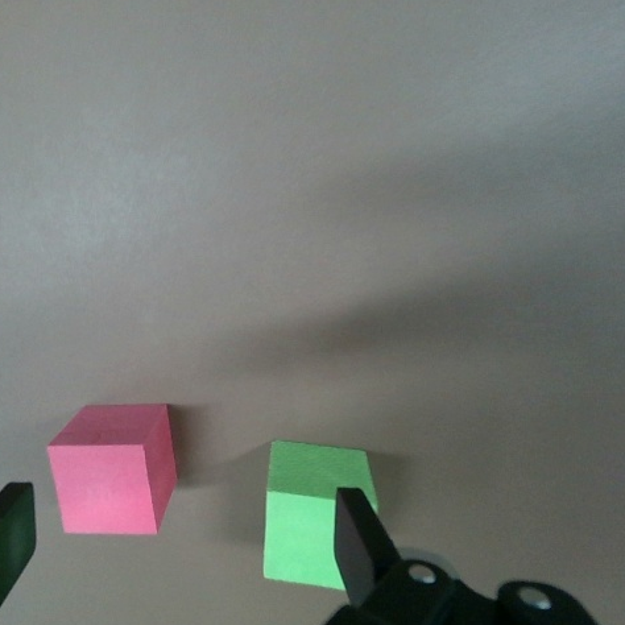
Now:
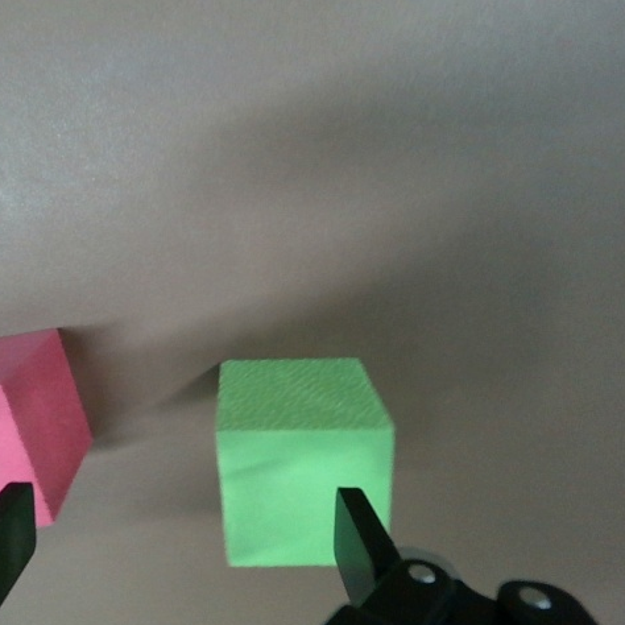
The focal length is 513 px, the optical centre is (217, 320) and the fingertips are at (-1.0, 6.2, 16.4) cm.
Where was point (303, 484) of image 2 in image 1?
[317, 531]
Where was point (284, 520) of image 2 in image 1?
[303, 552]
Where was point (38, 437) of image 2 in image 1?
[154, 477]
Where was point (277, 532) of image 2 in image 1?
[298, 559]
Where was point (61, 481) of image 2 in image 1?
[161, 508]
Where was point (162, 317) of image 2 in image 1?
[236, 406]
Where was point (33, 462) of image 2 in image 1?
[151, 494]
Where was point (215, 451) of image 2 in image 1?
[261, 499]
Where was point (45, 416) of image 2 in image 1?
[157, 463]
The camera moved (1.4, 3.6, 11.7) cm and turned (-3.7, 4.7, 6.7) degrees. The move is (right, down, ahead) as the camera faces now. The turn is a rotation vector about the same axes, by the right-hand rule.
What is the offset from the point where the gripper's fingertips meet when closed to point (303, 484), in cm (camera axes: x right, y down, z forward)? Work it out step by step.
Match in image 1: (317, 531)
Lens distortion: small
Corrected for the turn = (317, 531) rotated by (3.7, -4.7, -6.7) degrees = (293, 481)
Disparity in x = 293 - 303 = -10 px
Pixels from centre = 293 - 217 = 76 px
Depth = (focal length × move right - pixels from centre × move ahead) / disparity = (513 × 1.4 - 76 × 11.7) / (-10) = (718.2 - 889.2) / (-10) = -171 / (-10) = 17.1 cm
Right of the camera = (x - centre x) × depth / focal length = (303 - 217) × 17.1 / 513 = 2.9 cm
Down from the camera = (y - centre y) × depth / focal length = (484 - 320) × 17.1 / 513 = 5.5 cm
From the fingertips = (right, down, depth) - fingertips = (2.9, 5.5, 17.1) - (-1.0, 6.2, 16.4) = (3.9, -0.7, 0.7) cm
Would closing now pinch that exact spot? maybe
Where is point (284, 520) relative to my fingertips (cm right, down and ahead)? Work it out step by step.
Match in image 1: (303, 552)
Lens distortion: small, but the shift is too small to rely on once the turn is undone
Depth ≈ 18.5 cm
Right of the camera = (x - centre x) × depth / focal length = (284 - 217) × 18.5 / 513 = 2.4 cm
Down from the camera = (y - centre y) × depth / focal length = (520 - 320) × 18.5 / 513 = 7.2 cm
From the fingertips = (right, down, depth) - fingertips = (2.4, 7.2, 18.5) - (-1.0, 6.2, 16.4) = (3.4, 1.0, 2.1) cm
Would closing now pinch that exact spot? no
